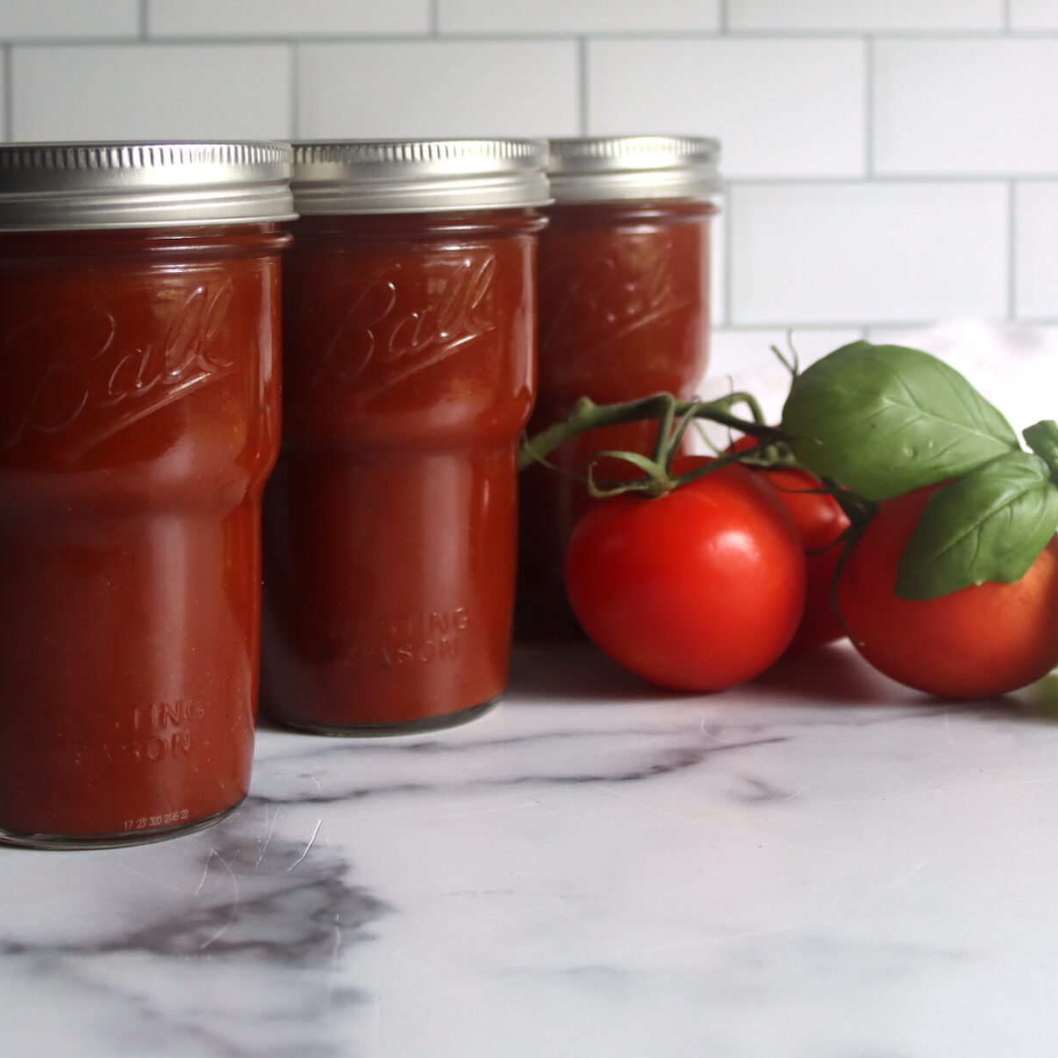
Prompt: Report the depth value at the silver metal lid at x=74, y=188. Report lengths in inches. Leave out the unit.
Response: 21.6

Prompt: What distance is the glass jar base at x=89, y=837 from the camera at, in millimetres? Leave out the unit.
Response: 576

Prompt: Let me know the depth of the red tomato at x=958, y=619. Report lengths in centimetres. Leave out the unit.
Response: 66.4

